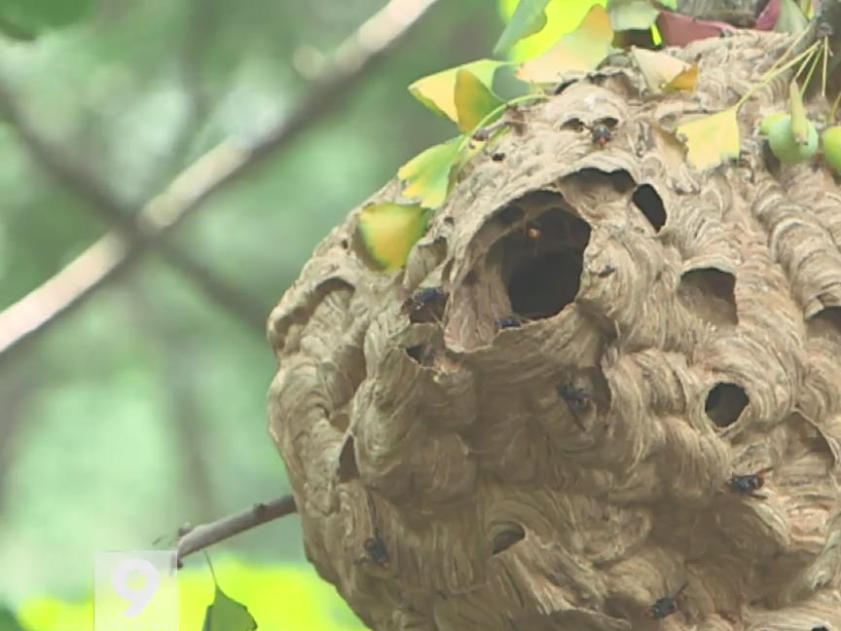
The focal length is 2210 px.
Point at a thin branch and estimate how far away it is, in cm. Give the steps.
Pixel: (232, 526)
Endpoints: (177, 549), (293, 500)
Apparent span = √((293 − 177)² + (549 − 500)²) = 126 px
Real span ≈ 6.6 cm
Distance from the camera = focal length × real span / apparent span = 2210 × 6.6 / 126 = 115.8 cm
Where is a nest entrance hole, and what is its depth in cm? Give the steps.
Pixel: (543, 262)
Endpoints: (522, 318), (564, 208)
Apparent span = √((564 − 522)² + (318 − 208)²) = 118 px
Real span ≈ 5.6 cm
Distance from the camera = focal length × real span / apparent span = 2210 × 5.6 / 118 = 104.9 cm
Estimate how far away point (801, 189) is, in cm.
109.5
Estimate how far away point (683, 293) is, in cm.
104.4
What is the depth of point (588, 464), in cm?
101.1
